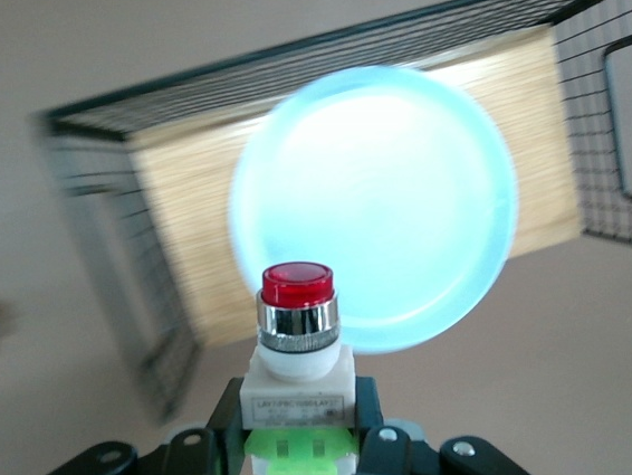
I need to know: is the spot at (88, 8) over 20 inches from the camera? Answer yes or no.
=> No
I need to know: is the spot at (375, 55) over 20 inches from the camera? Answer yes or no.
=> No
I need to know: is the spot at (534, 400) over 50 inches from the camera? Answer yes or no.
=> No
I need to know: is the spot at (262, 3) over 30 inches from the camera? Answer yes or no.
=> No
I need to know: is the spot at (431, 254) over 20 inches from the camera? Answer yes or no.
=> No
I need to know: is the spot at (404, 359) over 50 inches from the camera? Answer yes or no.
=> No
